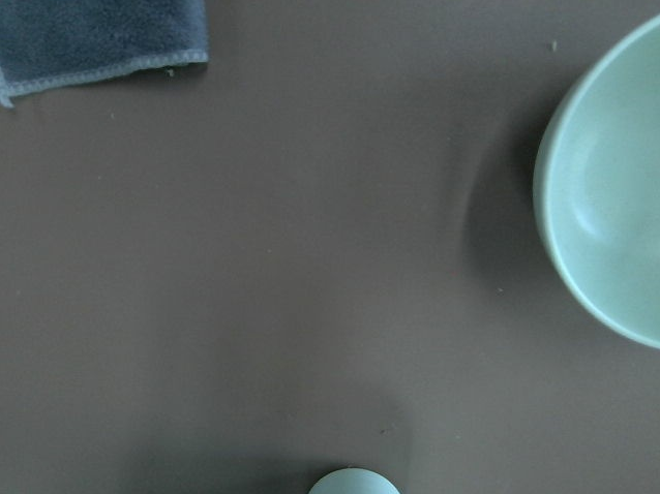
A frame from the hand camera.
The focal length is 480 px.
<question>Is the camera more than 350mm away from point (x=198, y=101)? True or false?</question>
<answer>False</answer>
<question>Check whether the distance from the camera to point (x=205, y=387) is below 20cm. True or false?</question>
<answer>False</answer>
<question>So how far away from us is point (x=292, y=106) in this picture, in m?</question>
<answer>0.236m</answer>
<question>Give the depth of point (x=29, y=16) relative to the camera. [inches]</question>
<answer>8.9in</answer>
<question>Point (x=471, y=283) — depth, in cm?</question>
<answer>25.1cm</answer>
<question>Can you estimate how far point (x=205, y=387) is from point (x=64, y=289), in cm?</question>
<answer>9.4cm</answer>
